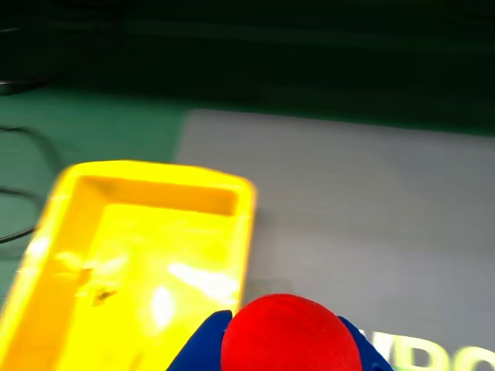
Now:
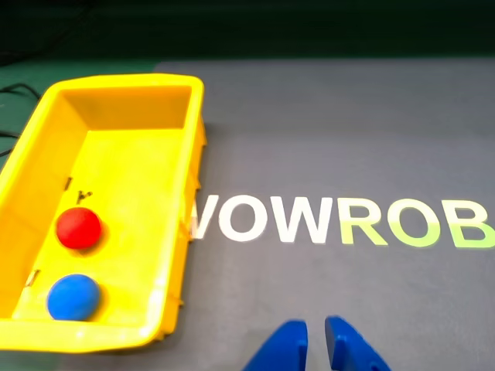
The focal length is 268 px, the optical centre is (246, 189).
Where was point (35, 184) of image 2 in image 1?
[49, 294]
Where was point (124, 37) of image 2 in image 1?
[150, 66]
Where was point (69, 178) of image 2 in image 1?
[85, 269]
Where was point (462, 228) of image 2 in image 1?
out of view
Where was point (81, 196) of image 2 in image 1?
[101, 296]
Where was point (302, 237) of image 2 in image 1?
out of view
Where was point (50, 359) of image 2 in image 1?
out of view
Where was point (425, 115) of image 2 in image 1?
out of view
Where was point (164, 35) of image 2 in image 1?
[198, 70]
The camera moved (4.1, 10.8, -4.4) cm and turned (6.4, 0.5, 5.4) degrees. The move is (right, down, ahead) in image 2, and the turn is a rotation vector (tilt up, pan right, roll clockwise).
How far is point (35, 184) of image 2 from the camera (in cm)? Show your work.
Same point in image 1: (49, 294)
Lens distortion: small
Corrected for the turn = (49, 294) rotated by (-6.4, -0.5, -5.4) degrees = (47, 351)
Parallax in y = 351 − 184 = 167 px
Pixels from centre = 351 − 189 = 162 px
Depth = (focal length × move down − pixels from centre × move ahead) ÷ parallax = (268 × 10.8 − 162 × (-4.4)) ÷ 167 = (2894.4 − (-712.8)) ÷ 167 = 3607.2 ÷ 167 = 21.6 cm
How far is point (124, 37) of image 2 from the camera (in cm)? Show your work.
Same point in image 1: (150, 66)
Lens distortion: small
Corrected for the turn = (150, 66) rotated by (-6.4, -0.5, -5.4) degrees = (142, 109)
Parallax in y = 109 − 37 = 72 px
Pixels from centre = 109 − 189 = -80 px
Depth = (focal length × move down − pixels from centre × move ahead) ÷ parallax = (268 × 10.8 − (-80) × (-4.4)) ÷ 72 = (2894.4 − 352) ÷ 72 = 2542.4 ÷ 72 = 35.3 cm
